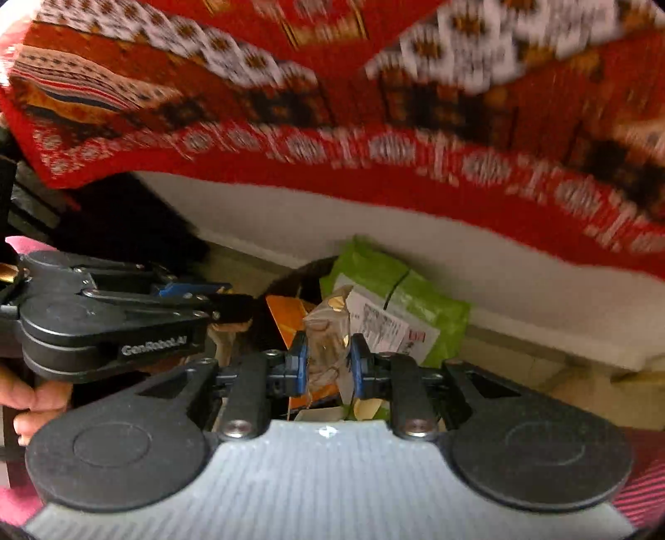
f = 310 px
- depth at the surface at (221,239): 26.2in
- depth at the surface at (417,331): 13.0in
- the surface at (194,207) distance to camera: 21.7in
